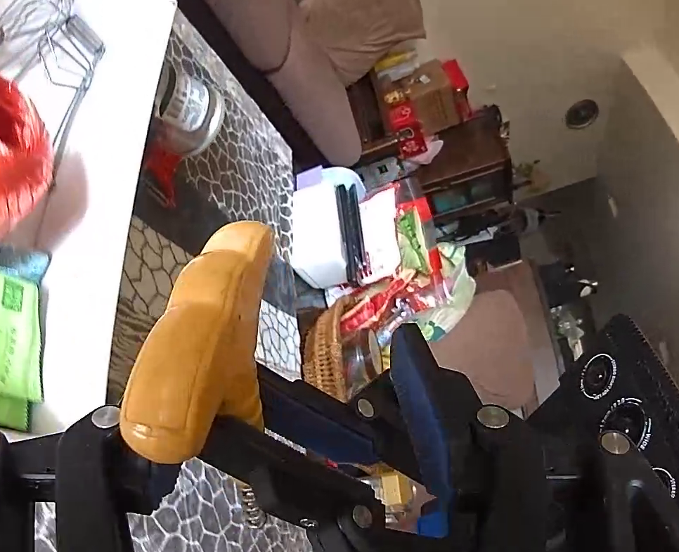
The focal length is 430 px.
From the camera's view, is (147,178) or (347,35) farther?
(347,35)

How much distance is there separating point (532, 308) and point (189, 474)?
211.3 centimetres

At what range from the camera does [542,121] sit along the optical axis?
115.08 inches

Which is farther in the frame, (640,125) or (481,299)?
(640,125)

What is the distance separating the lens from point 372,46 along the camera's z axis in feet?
5.674

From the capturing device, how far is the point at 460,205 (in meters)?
3.093

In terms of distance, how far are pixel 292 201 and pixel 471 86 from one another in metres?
2.205

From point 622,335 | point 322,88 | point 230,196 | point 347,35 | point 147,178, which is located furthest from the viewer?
point 347,35

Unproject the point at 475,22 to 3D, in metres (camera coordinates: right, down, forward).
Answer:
(0.797, -1.378, 2.043)

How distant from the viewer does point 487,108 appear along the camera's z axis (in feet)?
8.743

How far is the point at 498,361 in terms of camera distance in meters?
1.945

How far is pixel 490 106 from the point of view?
8.799 feet

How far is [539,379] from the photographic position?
2.055 metres

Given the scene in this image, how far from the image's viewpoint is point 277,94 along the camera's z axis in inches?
52.02

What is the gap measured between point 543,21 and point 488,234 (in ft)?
5.712

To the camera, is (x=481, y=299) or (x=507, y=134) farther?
(x=507, y=134)

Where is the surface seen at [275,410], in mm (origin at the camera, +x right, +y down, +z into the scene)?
(-19, 42, 129)

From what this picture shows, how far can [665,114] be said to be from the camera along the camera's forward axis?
2.138 m

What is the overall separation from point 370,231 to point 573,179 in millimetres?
3786

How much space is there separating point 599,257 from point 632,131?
1381 millimetres

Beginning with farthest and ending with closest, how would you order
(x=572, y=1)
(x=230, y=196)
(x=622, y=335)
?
(x=572, y=1), (x=230, y=196), (x=622, y=335)

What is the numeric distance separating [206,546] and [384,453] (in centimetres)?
33.3

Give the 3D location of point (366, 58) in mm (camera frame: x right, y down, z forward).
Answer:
(136, -965, 1771)
